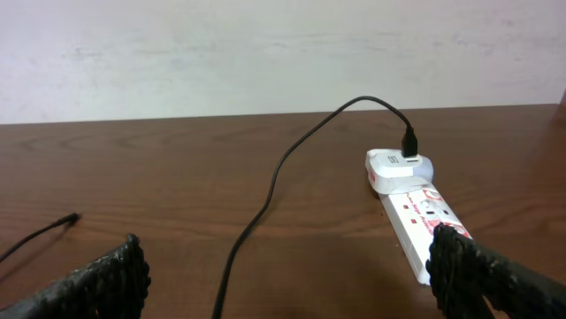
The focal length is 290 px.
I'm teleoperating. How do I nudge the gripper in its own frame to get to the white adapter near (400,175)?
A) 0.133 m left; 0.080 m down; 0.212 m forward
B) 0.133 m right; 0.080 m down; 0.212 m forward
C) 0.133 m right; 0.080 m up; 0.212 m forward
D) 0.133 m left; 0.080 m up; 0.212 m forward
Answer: B)
